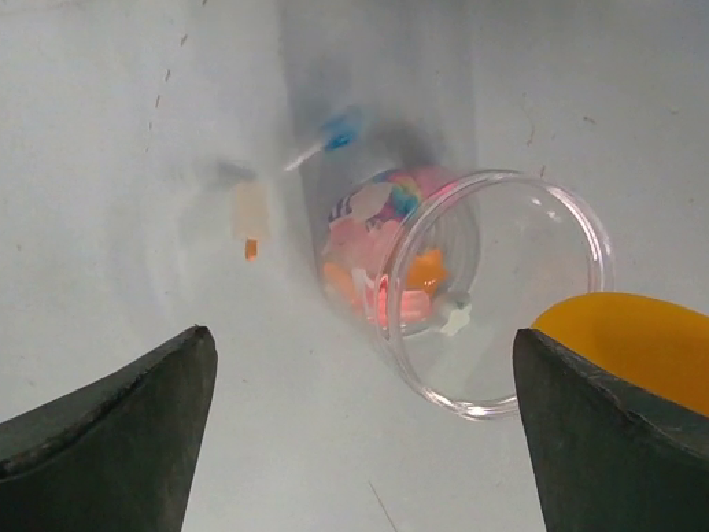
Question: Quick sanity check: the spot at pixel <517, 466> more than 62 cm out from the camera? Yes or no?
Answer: No

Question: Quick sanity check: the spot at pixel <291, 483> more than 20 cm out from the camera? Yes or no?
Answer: Yes

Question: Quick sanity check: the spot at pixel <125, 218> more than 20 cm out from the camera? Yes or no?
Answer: Yes

